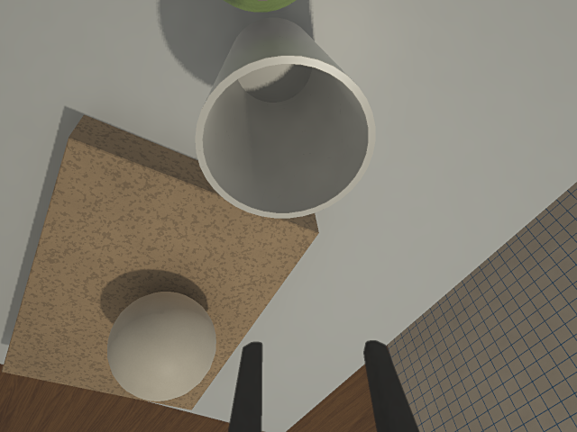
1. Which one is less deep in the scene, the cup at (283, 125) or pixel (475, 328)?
Closer: the cup at (283, 125)
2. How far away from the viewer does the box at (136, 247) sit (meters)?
It's roughly 0.311 m from the lens.
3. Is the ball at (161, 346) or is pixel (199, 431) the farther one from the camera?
Probably pixel (199, 431).
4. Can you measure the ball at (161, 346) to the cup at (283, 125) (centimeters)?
Approximately 15.7 cm.
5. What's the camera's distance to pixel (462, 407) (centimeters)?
The depth is 65.2 cm.
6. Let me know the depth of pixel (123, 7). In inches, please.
It's roughly 9.9 in from the lens.
